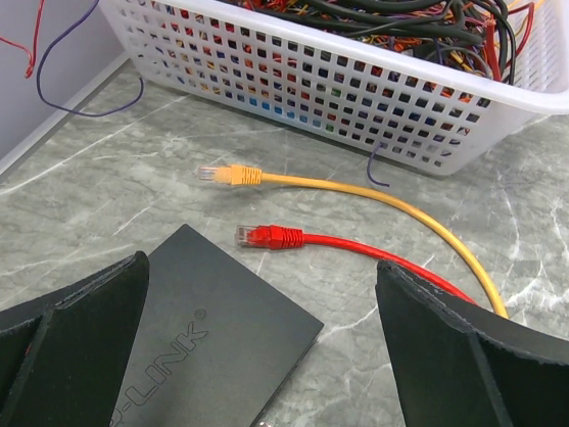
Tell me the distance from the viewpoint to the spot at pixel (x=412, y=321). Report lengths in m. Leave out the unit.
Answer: 0.112
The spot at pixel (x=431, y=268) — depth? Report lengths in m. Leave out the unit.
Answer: 0.264
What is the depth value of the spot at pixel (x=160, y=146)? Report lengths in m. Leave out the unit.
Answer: 0.303
